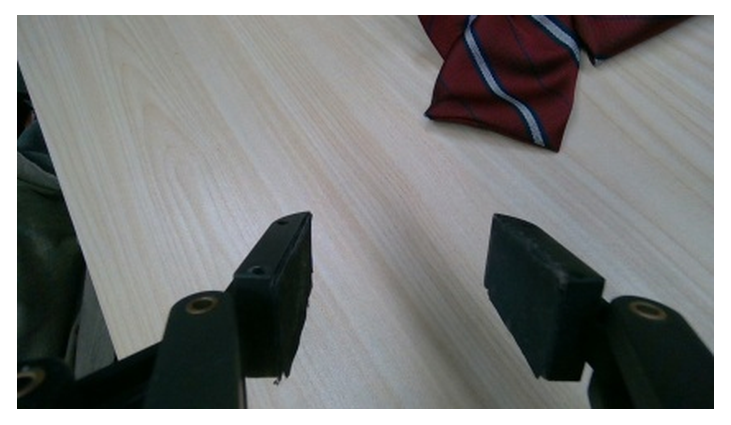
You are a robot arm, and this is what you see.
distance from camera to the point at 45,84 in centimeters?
24.5
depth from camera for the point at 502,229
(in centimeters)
9.1
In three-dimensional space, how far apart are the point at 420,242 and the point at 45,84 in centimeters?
27.9
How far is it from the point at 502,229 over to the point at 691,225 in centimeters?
10.1
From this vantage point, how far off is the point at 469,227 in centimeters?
15.5
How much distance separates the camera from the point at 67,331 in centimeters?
26.0
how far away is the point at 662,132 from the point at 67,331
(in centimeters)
38.0
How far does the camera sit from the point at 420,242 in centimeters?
15.7
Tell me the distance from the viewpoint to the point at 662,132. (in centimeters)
14.8
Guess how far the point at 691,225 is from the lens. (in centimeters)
13.6
